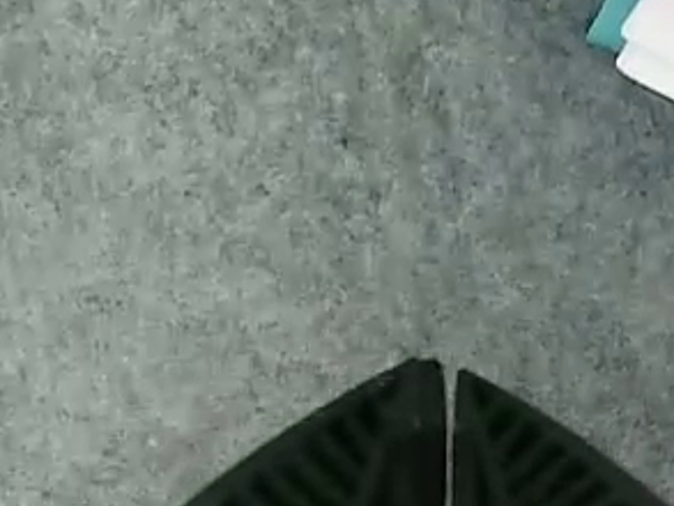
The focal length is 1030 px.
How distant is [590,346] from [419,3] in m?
0.085

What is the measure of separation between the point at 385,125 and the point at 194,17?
0.148ft

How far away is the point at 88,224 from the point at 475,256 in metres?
0.086

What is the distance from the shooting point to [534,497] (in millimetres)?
107

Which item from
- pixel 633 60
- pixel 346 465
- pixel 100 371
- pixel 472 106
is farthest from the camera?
pixel 100 371

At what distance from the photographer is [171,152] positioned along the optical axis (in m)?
0.234

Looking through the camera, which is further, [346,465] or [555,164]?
[555,164]

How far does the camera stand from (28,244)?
0.247 metres

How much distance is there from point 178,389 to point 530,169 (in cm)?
9.7

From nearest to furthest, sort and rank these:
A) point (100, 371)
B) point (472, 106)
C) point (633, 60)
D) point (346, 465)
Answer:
point (346, 465) < point (633, 60) < point (472, 106) < point (100, 371)

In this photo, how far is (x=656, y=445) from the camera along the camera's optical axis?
0.233 meters

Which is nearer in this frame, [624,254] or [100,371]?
[624,254]

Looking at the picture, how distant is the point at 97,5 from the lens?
22.6 centimetres

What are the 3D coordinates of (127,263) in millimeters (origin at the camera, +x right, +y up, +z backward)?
(-46, -2, -244)

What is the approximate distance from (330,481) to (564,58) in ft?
0.422

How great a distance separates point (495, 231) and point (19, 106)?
105 mm

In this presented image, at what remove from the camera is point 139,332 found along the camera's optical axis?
249mm

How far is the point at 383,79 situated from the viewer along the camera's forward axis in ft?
0.720

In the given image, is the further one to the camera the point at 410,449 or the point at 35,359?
the point at 35,359

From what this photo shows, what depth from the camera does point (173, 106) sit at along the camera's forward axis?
230mm

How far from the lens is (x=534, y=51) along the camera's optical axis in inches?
8.34

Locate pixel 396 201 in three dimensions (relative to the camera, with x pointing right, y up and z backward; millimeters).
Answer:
(13, 11, -228)

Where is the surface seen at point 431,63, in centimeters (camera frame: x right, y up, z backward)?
(1.9, 4.0, -21.7)
